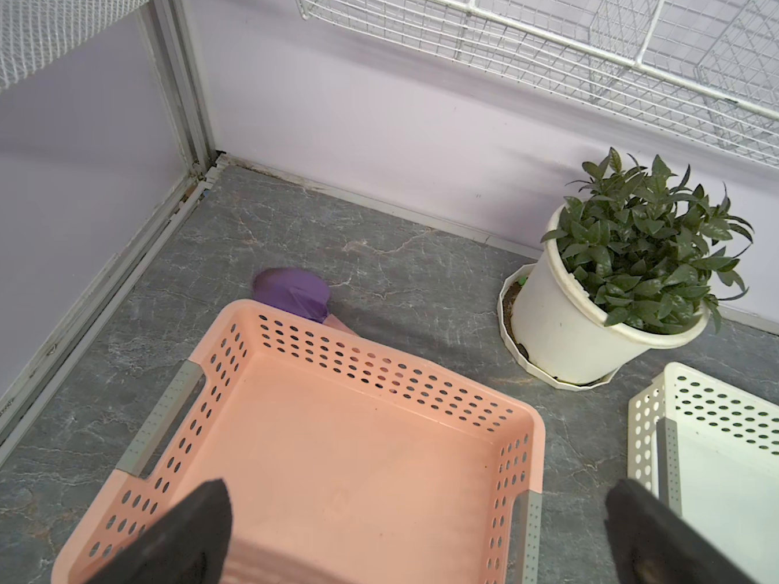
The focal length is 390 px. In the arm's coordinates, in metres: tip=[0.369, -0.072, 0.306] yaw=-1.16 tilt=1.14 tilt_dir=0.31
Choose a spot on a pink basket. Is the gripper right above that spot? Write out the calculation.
Pink basket: at (376, 462)
Going straight down, the gripper lands at: (335, 573)
Offset right in the image ≈ 0.030 m
Offset up in the image ≈ 0.082 m
Image right, in the arm's axes = (cos(yaw), sin(yaw)) = (cos(-1.16), sin(-1.16)) = (0.399, -0.917)
Image up, in the arm's axes = (-sin(yaw), cos(yaw)) = (0.917, 0.399)
Move = offset right × image right + offset up × image up = 0.030 × (0.399, -0.917) + 0.082 × (0.917, 0.399) = (0.087, 0.005) m
Goal = tip + move = (0.369, -0.072) + (0.087, 0.005) = (0.456, -0.067) m
Length of the move = √(0.087² + 0.005²) = 0.087 m
Lined up (within 0.02 m)? 0.087 ≥ 0.02, so no
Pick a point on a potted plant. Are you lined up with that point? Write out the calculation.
Potted plant: at (615, 296)
Going straight down, the gripper lands at: (335, 573)
Offset right in the image ≈ 0.216 m
Offset up in the image ≈ 0.184 m
Image right, in the arm's axes = (cos(yaw), sin(yaw)) = (cos(-1.16), sin(-1.16)) = (0.399, -0.917)
Image up, in the arm's axes = (-sin(yaw), cos(yaw)) = (0.917, 0.399)
Move = offset right × image right + offset up × image up = 0.216 × (0.399, -0.917) + 0.184 × (0.917, 0.399) = (0.255, -0.125) m
Goal = tip + move = (0.369, -0.072) + (0.255, -0.125) = (0.624, -0.197) m
Length of the move = √(0.255² + (-0.125)²) = 0.284 m
Lined up (within 0.02 m)? 0.284 ≥ 0.02, so no
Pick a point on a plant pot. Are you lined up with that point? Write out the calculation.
Plant pot: at (576, 349)
Going straight down, the gripper lands at: (335, 573)
Offset right in the image ≈ 0.218 m
Offset up in the image ≈ 0.173 m
Image right, in the arm's axes = (cos(yaw), sin(yaw)) = (cos(-1.16), sin(-1.16)) = (0.399, -0.917)
Image up, in the arm's axes = (-sin(yaw), cos(yaw)) = (0.917, 0.399)
Move = offset right × image right + offset up × image up = 0.218 × (0.399, -0.917) + 0.173 × (0.917, 0.399) = (0.246, -0.131) m
Goal = tip + move = (0.369, -0.072) + (0.246, -0.131) = (0.615, -0.203) m
Length of the move = √(0.246² + (-0.131)²) = 0.279 m
Lined up (within 0.02 m)? 0.279 ≥ 0.02, so no
